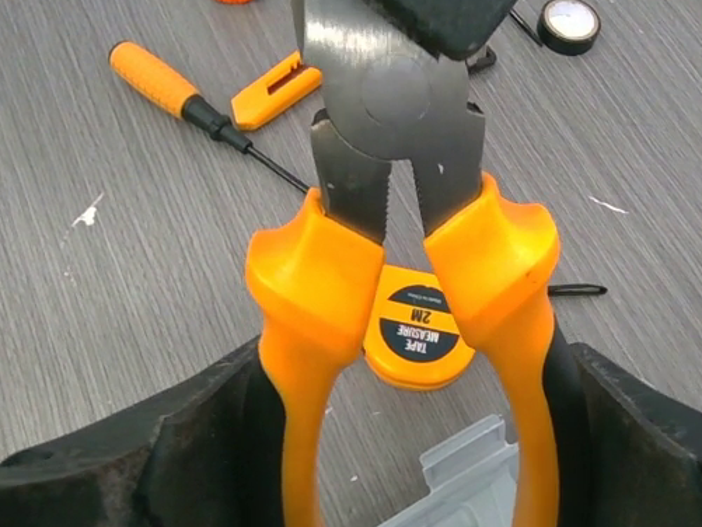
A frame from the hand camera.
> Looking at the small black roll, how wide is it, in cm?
It's about 3.9 cm across.
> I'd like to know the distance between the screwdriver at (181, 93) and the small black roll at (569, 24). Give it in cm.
The distance is about 25.1 cm.
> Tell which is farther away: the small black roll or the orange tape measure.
I think the small black roll.
